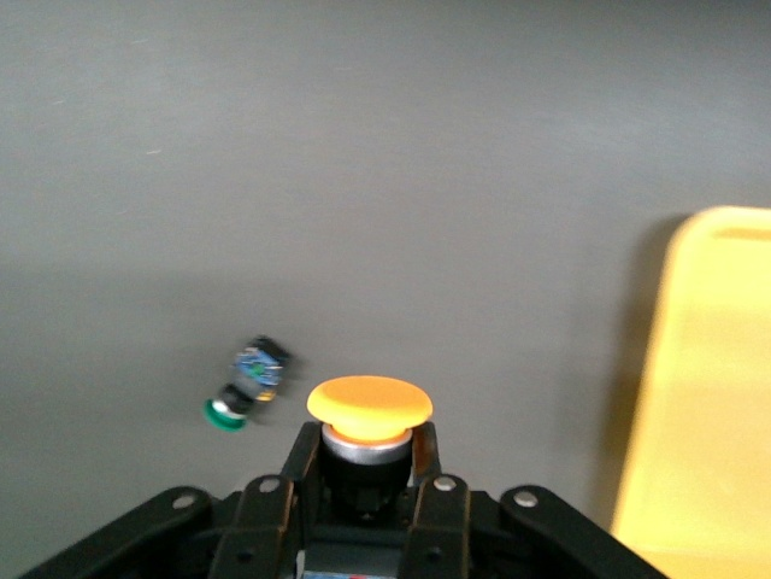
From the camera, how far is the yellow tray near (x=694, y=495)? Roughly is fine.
Around 41 cm.
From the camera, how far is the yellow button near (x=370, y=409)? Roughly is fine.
Around 14 cm.
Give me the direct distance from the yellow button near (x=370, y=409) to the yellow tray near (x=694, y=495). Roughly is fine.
That's roughly 41 cm.
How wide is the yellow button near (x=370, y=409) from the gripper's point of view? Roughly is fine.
About 4 cm across.
